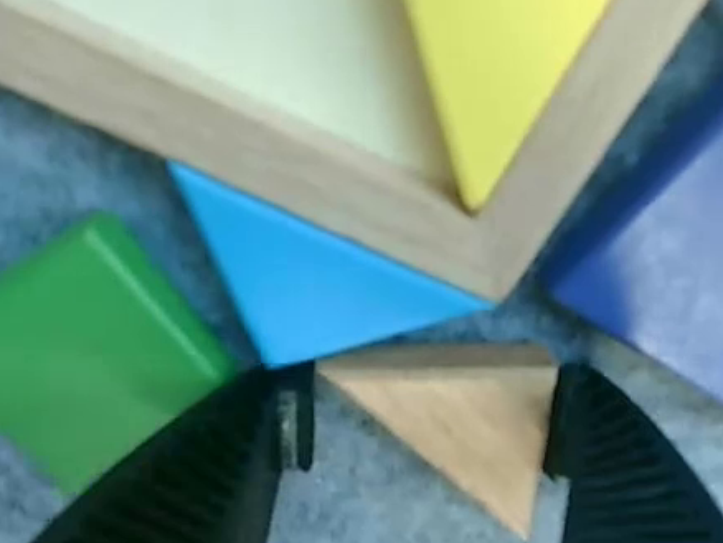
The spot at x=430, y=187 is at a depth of 4 inches.
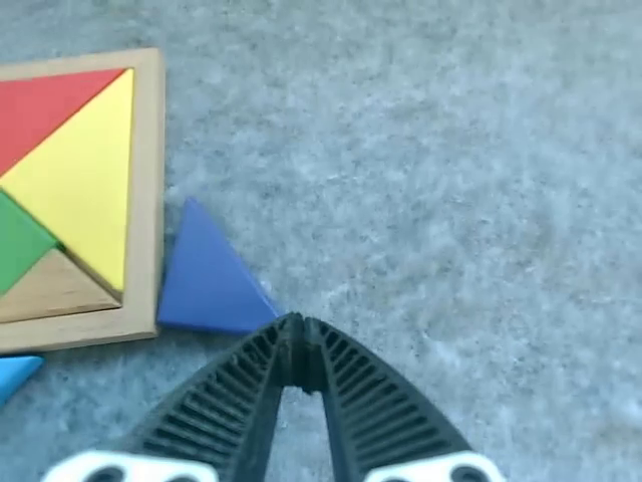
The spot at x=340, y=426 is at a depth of 3 inches.
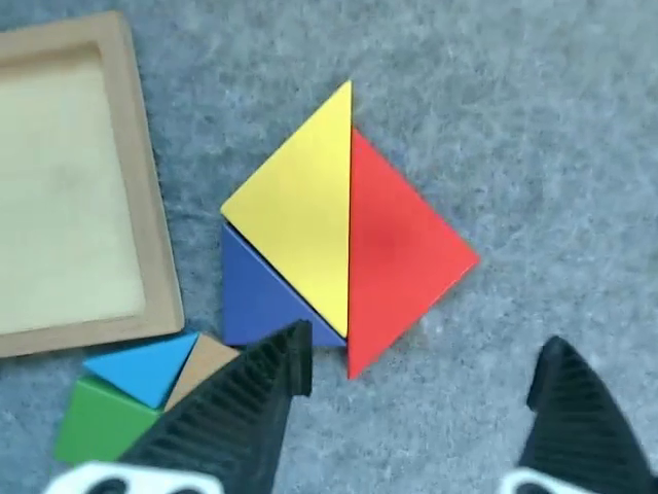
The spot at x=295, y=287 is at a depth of 7 inches.
